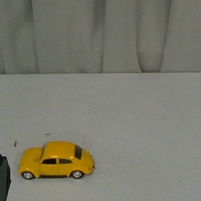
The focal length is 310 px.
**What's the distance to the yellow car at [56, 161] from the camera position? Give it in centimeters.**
40.4

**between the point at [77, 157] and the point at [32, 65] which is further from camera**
point at [32, 65]

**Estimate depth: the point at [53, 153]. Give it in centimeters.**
40.6

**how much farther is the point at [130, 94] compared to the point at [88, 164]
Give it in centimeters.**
23.0

